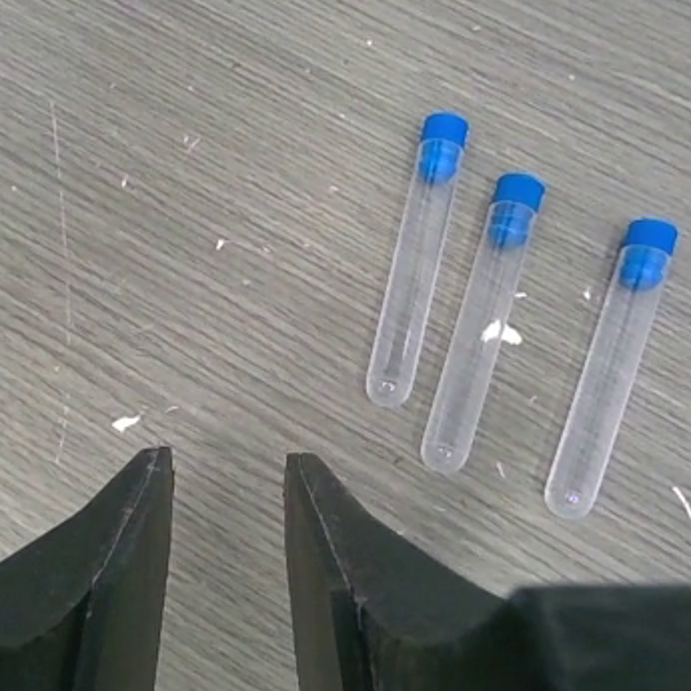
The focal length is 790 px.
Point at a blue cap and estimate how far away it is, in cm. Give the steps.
Location: (445, 131)
Opposite edges: (440, 182), (446, 112)
Size in pixels = √((446 − 440)² + (182 − 112)²) = 70 px
Actual size ≈ 1.9 cm
Distance from the camera = focal length × actual size ÷ size in pixels = 790 × 1.9 ÷ 70 = 21.4 cm
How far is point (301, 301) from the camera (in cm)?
22.2
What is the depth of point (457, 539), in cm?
20.7
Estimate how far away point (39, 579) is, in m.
0.084
